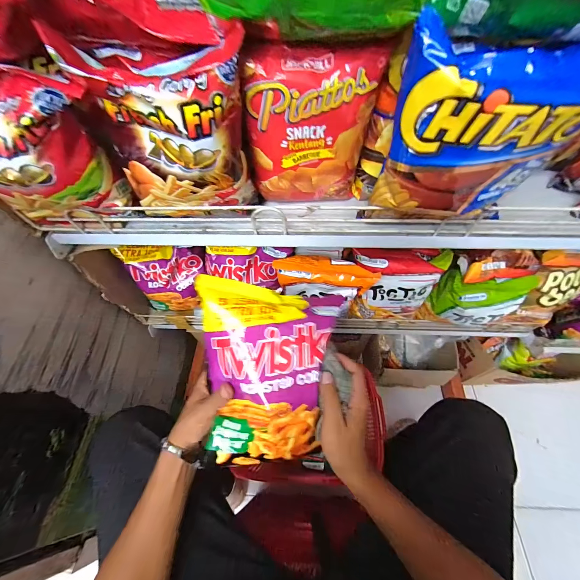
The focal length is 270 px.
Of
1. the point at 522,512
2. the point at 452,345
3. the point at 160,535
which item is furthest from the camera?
the point at 522,512

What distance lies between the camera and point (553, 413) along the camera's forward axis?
97.4cm

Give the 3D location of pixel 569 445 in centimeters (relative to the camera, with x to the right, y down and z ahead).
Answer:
(97.1, 54.1, 92.3)

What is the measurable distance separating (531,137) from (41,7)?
418 mm

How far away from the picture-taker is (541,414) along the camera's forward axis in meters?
0.998

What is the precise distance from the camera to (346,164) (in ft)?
1.056

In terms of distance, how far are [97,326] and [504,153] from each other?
2.067ft

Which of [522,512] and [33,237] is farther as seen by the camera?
[522,512]

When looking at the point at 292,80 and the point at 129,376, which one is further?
the point at 129,376

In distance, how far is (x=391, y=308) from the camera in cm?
52.0

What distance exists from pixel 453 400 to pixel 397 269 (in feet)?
0.832

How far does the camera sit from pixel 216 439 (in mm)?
316

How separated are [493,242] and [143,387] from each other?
773 mm

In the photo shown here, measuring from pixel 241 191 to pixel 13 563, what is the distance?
0.565 meters

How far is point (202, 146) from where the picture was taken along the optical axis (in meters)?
0.248

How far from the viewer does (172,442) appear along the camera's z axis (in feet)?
1.159

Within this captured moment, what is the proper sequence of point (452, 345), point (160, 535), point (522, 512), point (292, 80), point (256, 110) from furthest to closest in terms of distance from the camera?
1. point (522, 512)
2. point (452, 345)
3. point (160, 535)
4. point (256, 110)
5. point (292, 80)

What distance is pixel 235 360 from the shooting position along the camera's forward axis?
31.0cm

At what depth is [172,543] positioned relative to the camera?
0.322m

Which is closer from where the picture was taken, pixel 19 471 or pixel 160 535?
pixel 160 535

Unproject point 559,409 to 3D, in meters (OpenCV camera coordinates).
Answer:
(0.976, 0.433, 0.963)

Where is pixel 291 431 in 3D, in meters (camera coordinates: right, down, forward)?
(0.002, 0.173, 0.325)

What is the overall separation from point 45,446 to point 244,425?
0.331 metres
